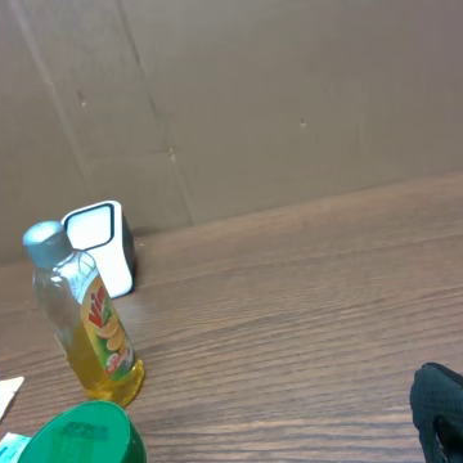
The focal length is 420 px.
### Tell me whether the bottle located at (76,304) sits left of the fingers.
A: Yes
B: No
A

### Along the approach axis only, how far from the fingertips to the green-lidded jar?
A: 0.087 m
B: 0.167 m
A

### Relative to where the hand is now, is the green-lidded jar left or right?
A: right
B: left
B

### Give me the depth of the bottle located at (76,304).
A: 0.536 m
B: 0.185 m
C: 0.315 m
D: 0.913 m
C

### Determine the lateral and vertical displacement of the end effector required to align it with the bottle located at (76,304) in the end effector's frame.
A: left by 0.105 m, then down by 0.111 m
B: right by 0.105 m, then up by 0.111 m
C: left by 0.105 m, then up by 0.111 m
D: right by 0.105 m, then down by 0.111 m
A

